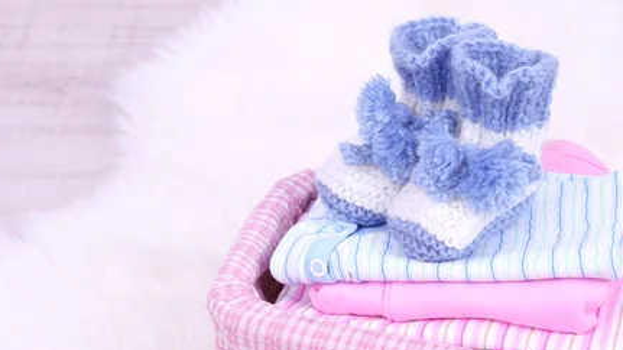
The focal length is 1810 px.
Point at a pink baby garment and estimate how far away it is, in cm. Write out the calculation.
Position in the image: (471, 302)
Opposite edges: (310, 297), (602, 302)
Span in the image = √((602 − 310)² + (302 − 297)²) = 292 px
True span ≈ 17.2 cm
Depth = focal length × true span ÷ span in the image = 1810 × 17.2 ÷ 292 = 106.6 cm
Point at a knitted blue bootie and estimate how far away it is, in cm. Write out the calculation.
Position in the image: (479, 152)
Opposite edges: (427, 259), (528, 51)
Span in the image = √((528 − 427)² + (259 − 51)²) = 231 px
True span ≈ 13.5 cm
Depth = focal length × true span ÷ span in the image = 1810 × 13.5 ÷ 231 = 105.8 cm
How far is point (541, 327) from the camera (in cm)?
106.5
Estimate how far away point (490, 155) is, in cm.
105.0
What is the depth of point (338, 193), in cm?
111.6
